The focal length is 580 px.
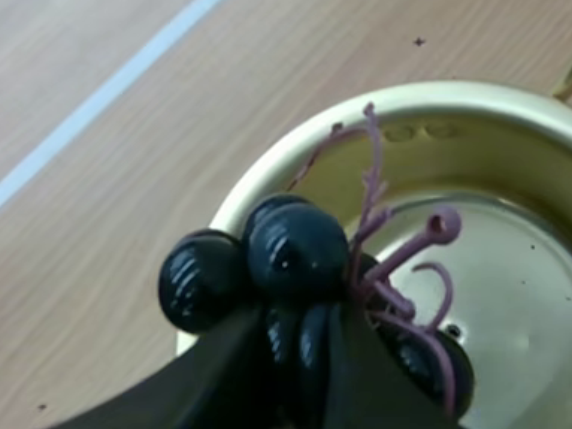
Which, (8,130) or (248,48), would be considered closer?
(248,48)

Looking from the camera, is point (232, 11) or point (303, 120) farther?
point (232, 11)

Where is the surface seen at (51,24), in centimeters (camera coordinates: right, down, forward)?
(-13.3, -10.9, 34.2)

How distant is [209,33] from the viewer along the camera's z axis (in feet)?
1.003

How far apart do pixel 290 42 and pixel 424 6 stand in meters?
0.069

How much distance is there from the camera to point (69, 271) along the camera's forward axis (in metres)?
0.301

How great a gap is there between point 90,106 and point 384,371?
10.75 inches

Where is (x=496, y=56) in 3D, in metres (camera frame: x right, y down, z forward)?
(0.097, -0.073, 0.252)

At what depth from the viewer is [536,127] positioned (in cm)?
17.1

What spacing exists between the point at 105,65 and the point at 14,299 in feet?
0.421

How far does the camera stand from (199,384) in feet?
0.273

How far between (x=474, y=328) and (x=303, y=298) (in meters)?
0.135

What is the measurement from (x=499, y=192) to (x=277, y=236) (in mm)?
140

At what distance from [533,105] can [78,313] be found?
22.8cm

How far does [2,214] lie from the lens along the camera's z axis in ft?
1.055

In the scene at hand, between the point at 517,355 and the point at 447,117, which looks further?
the point at 517,355

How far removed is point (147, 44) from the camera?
0.317m

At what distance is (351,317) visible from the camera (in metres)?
0.112

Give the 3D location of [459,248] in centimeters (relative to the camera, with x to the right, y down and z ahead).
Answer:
(7.2, 1.4, 23.5)

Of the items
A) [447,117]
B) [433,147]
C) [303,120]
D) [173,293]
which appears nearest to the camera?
[173,293]

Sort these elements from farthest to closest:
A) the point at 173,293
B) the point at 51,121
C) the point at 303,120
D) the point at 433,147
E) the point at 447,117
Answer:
the point at 51,121 → the point at 303,120 → the point at 433,147 → the point at 447,117 → the point at 173,293

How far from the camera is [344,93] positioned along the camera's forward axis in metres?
0.274

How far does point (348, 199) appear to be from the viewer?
0.710ft
